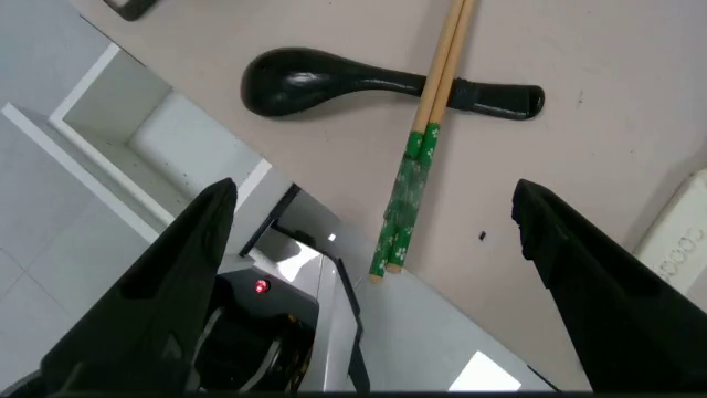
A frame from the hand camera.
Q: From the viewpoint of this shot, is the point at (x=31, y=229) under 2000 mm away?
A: yes
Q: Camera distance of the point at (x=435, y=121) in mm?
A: 176 mm
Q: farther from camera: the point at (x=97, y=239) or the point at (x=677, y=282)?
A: the point at (x=97, y=239)
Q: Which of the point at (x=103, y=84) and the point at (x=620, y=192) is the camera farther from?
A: the point at (x=103, y=84)
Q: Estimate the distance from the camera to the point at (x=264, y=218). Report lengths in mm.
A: 603 mm
